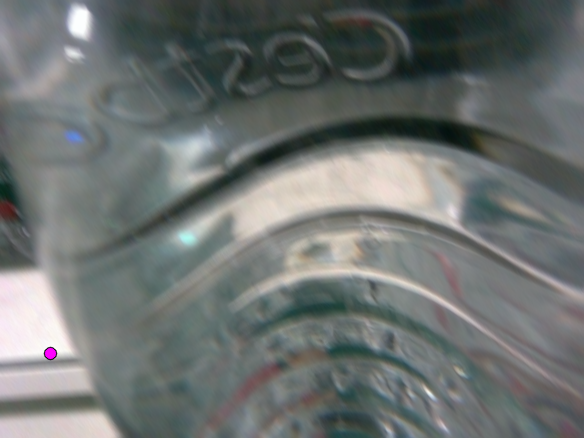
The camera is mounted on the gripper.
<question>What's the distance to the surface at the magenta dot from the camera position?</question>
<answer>About 295 mm.</answer>
